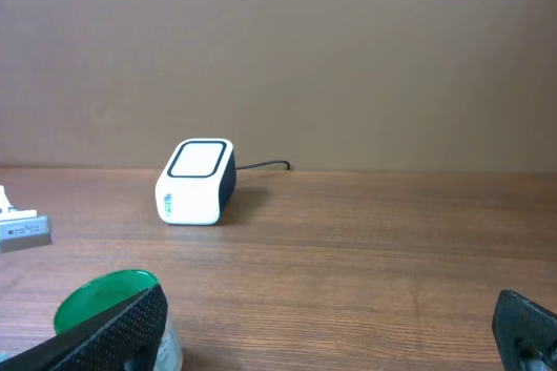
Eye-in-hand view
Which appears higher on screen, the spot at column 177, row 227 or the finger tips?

The spot at column 177, row 227 is higher in the photo.

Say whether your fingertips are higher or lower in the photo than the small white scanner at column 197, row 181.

The fingertips are lower in the photo.

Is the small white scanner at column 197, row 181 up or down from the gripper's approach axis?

Move the gripper down.

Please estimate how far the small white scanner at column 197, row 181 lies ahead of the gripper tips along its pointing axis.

Approx. 0.350 m.

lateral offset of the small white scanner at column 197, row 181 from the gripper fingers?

Looks like 0.184 m to the left.

